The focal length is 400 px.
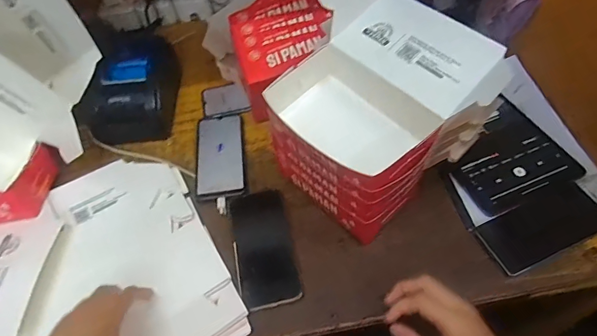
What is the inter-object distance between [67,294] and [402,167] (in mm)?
455

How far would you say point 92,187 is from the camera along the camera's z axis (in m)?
0.626

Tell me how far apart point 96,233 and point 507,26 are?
2.465 ft

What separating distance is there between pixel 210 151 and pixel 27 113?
0.871 ft

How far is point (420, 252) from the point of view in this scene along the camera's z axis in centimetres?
53.9

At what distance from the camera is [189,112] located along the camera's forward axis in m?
0.735

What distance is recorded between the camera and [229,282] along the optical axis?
0.513 metres

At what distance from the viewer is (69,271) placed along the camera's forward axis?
1.778 feet

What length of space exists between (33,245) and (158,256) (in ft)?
0.575

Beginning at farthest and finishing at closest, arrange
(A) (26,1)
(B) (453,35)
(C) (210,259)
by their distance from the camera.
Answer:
(A) (26,1), (C) (210,259), (B) (453,35)

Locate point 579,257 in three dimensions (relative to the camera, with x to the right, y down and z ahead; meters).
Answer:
(0.350, 0.111, 0.495)

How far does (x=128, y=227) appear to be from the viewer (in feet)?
1.934

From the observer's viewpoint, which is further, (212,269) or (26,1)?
(26,1)

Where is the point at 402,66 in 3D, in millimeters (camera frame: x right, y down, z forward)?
(126, -123, 481)

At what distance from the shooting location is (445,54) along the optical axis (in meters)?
0.472

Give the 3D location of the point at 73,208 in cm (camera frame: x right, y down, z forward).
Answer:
(-33.9, 6.2, 60.0)

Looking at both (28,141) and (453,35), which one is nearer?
(453,35)

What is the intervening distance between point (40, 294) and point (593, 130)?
84.1cm

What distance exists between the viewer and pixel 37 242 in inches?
22.03

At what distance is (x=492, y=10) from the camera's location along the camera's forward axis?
0.702 meters

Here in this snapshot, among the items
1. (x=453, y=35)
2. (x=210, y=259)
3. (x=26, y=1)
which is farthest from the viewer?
(x=26, y=1)

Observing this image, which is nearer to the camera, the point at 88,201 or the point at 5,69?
the point at 5,69

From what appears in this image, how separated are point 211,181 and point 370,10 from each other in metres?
0.335
